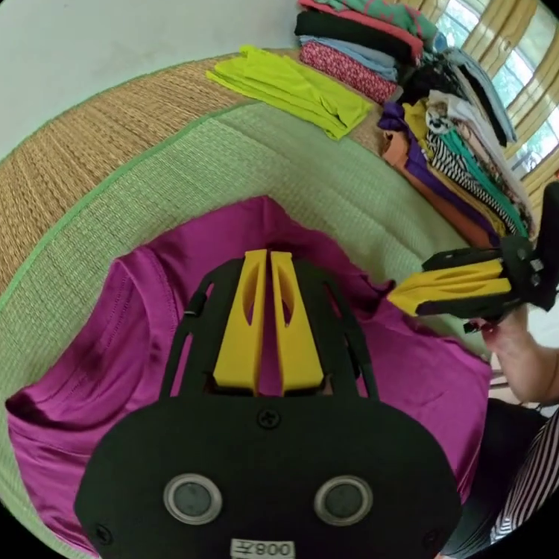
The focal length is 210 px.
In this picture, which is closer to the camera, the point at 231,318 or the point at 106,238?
the point at 231,318

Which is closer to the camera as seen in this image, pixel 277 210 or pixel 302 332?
pixel 302 332

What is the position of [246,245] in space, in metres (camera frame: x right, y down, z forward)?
(-0.032, -0.033, 0.201)

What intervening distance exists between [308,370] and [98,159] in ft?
1.057

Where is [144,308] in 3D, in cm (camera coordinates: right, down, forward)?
(-11.4, 2.7, 15.6)

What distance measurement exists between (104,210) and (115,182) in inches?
1.60

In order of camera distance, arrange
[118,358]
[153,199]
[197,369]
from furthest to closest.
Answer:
1. [153,199]
2. [118,358]
3. [197,369]

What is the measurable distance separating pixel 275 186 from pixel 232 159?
0.067m

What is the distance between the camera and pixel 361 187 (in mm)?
304

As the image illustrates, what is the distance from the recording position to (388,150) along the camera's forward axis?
1.079 feet

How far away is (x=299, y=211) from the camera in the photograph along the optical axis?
0.243 m

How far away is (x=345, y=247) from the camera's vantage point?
24.9 centimetres

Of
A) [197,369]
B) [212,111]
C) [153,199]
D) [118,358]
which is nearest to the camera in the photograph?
[197,369]

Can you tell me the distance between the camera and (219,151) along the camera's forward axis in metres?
0.236

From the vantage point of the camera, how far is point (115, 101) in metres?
0.212

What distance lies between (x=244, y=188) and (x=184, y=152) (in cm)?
9.7

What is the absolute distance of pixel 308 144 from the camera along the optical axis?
0.297 meters

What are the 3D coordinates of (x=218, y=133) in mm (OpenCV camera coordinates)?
(-85, -204, 245)

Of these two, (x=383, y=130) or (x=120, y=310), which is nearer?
(x=120, y=310)

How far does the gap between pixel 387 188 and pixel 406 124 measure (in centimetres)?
22.8

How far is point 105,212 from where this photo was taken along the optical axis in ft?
0.551

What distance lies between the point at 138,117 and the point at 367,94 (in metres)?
0.672

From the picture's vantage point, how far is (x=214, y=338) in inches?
2.97
